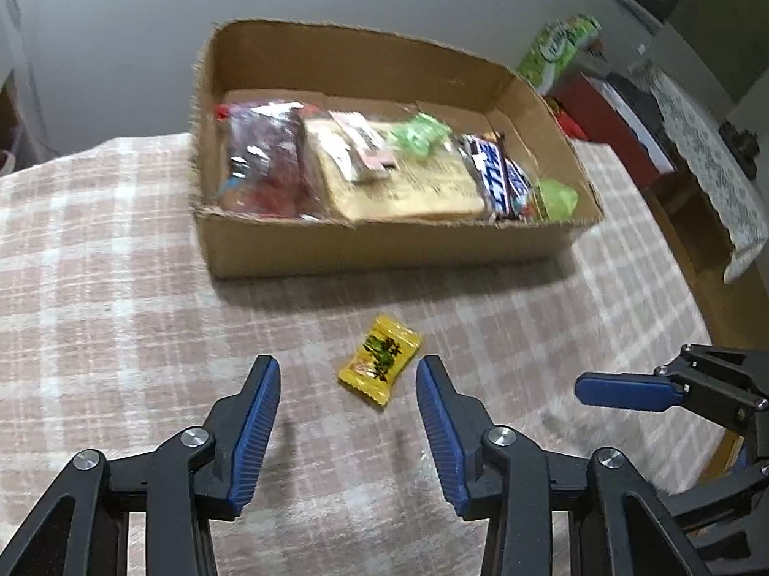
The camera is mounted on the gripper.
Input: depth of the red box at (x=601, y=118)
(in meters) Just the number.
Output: 0.672
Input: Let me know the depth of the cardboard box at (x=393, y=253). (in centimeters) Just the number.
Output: 19.7
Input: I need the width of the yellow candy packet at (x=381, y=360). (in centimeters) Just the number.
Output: 2.6
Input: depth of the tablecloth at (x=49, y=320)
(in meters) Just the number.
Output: 0.156
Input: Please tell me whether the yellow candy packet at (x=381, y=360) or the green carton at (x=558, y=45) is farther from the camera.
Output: green carton
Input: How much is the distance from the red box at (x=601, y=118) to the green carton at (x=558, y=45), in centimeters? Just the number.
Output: 20.0
